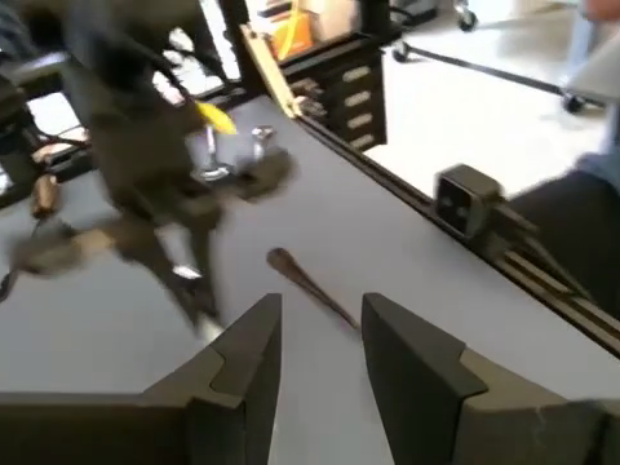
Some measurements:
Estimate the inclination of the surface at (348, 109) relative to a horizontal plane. roughly 88°
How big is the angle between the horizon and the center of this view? roughly 42°
